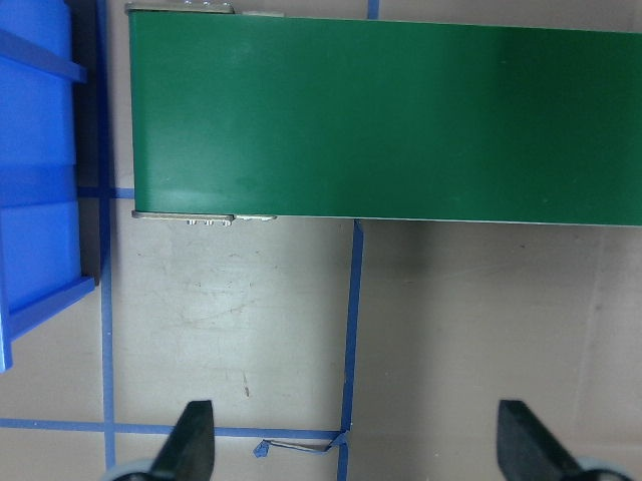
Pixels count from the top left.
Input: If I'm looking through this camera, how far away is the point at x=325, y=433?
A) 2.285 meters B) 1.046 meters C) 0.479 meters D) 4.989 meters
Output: C
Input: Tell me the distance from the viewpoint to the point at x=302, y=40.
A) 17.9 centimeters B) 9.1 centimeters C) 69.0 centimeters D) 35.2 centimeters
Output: D
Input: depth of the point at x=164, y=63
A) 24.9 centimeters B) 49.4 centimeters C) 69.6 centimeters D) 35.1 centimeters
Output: D
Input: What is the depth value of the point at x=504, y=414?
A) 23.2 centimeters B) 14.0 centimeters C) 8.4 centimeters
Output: B
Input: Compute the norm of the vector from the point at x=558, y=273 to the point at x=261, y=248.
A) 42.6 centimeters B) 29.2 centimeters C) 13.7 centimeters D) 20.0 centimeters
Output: B
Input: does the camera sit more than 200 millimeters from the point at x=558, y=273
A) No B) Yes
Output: B
